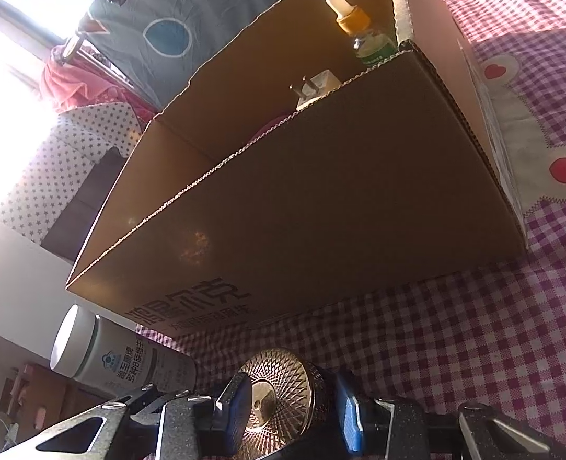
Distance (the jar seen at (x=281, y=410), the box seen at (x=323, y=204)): 7.3 cm
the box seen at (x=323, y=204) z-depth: 14.1 cm
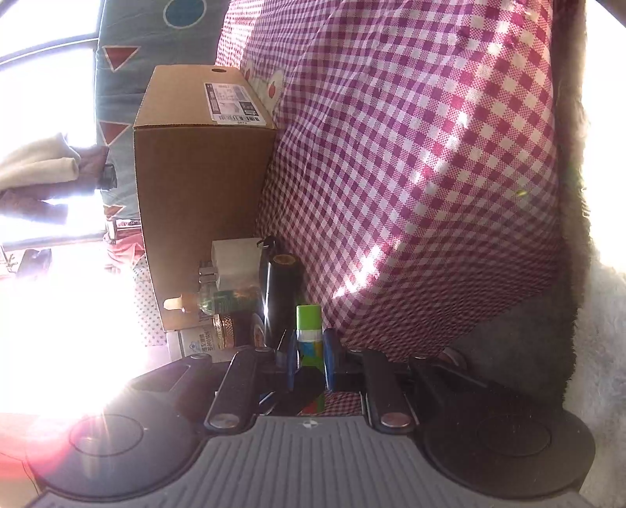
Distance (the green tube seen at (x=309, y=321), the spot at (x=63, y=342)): 221.8 cm
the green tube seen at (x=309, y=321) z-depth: 13.0 cm
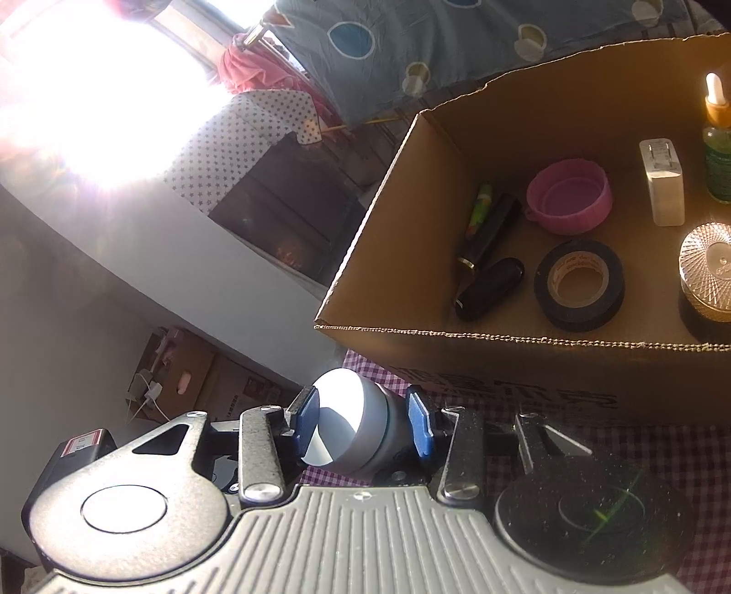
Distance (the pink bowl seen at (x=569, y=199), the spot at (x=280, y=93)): 116.2 cm
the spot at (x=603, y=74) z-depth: 14.0 cm
